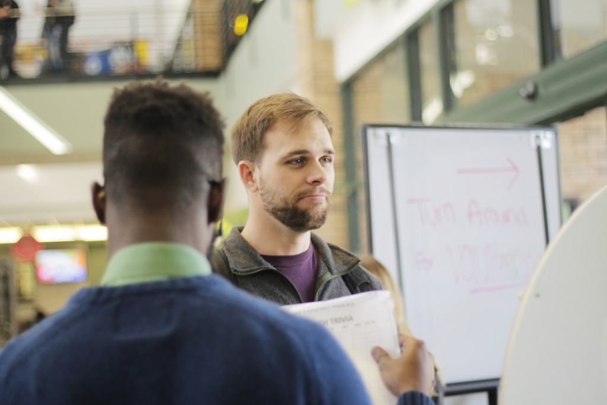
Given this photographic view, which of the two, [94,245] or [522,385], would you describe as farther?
[94,245]

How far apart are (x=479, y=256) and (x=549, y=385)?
103 centimetres

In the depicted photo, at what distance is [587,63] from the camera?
344cm

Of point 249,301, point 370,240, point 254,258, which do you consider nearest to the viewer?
point 249,301

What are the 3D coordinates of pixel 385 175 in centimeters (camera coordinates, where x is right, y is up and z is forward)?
(28, 9, 246)

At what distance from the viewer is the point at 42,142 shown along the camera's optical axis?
1033 centimetres

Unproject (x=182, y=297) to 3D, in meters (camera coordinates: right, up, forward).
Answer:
(-0.14, -0.11, 0.82)

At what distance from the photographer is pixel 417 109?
5730 mm

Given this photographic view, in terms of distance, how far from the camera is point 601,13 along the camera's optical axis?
3.44m

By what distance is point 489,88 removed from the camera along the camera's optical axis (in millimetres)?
4590

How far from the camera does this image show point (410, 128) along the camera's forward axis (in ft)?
8.36

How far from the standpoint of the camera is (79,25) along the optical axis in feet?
37.6

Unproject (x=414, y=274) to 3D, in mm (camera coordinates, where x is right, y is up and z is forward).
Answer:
(395, -255, 2521)

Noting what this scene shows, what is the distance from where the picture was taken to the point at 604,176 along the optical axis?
5.00 metres

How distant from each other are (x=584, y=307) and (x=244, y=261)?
31.4 inches

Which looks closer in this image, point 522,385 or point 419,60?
point 522,385

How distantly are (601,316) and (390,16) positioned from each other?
453 cm

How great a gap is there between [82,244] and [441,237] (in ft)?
57.4

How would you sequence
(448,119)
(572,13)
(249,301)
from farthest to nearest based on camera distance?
1. (448,119)
2. (572,13)
3. (249,301)

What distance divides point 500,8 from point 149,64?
812 centimetres

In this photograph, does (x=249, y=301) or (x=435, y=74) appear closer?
(x=249, y=301)

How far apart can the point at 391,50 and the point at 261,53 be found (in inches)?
129

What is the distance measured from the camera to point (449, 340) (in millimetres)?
2539
